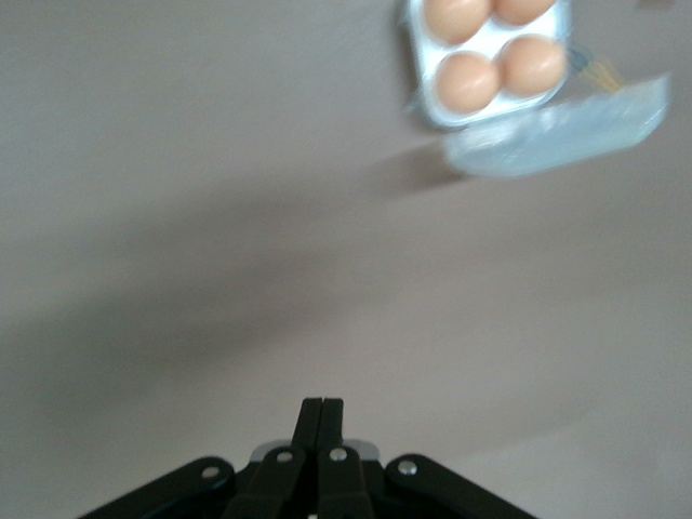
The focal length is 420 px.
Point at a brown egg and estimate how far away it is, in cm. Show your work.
Position in the image: (452, 21)
Opposite edges: (426, 22), (484, 22)
Size in the image = 484 - 426 = 58 px
Physical size ≈ 3.5 cm
Depth = focal length × physical size / size in the image = 420 × 3.5 / 58 = 25.3 cm
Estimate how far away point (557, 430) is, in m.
0.458
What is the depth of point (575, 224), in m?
0.369
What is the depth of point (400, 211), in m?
0.345
